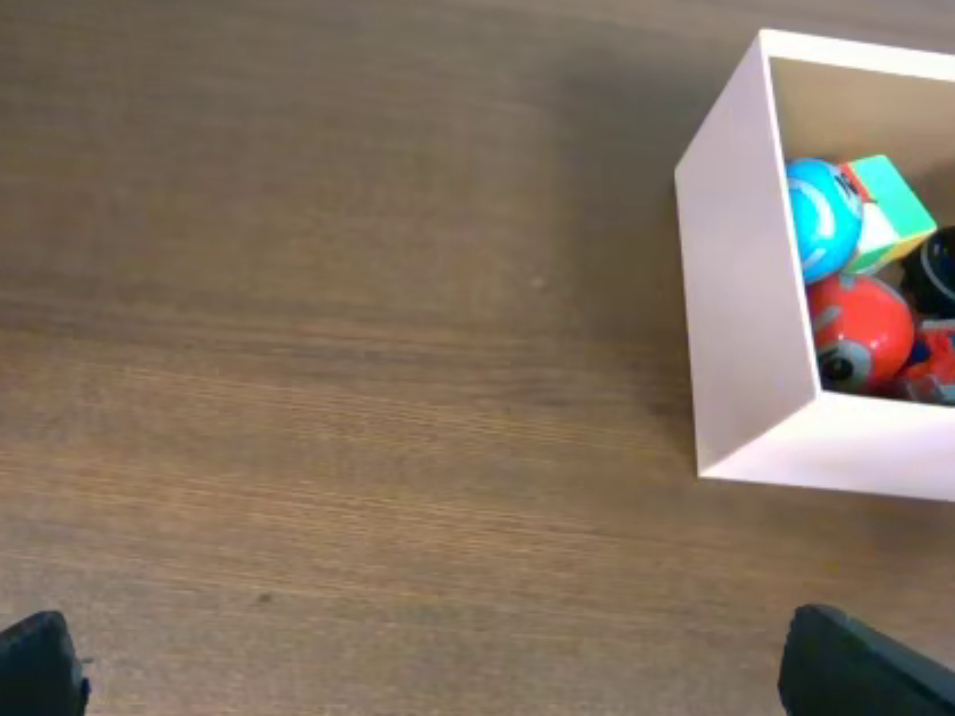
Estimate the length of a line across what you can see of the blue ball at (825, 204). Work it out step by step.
Physical size ≈ 5.1 cm
Edge pixels: (819, 161), (836, 272)
Size in pixels = √((836 - 819)² + (272 - 161)²) = 112 px
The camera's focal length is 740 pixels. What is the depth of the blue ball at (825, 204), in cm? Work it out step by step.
Depth = focal length × physical size / size in pixels = 740 × 5.1 / 112 = 33.7 cm
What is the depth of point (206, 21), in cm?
44.3
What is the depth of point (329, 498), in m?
0.335
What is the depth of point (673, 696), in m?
0.317
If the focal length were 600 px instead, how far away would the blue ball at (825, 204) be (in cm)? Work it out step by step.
Depth = focal length × physical size / size in pixels = 600 × 5.1 / 112 = 27.3 cm
